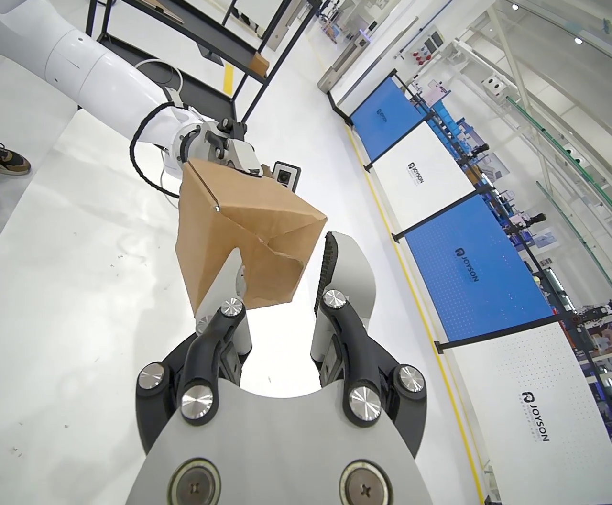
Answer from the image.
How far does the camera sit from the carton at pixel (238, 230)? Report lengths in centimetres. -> 13.7 centimeters.
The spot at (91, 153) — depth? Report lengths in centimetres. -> 44.5 centimeters.
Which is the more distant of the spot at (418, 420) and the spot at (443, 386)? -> The spot at (443, 386).
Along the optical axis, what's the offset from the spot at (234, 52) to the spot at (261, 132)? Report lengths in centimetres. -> 104.2 centimeters.
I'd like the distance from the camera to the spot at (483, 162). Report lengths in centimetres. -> 403.5 centimeters.
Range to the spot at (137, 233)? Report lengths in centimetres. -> 42.8 centimeters.
